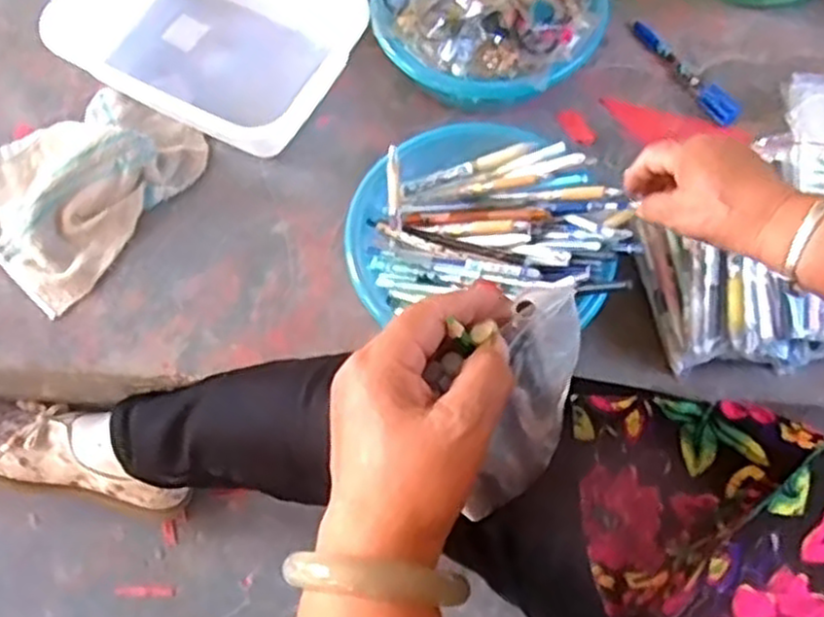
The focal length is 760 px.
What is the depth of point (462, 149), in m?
0.634
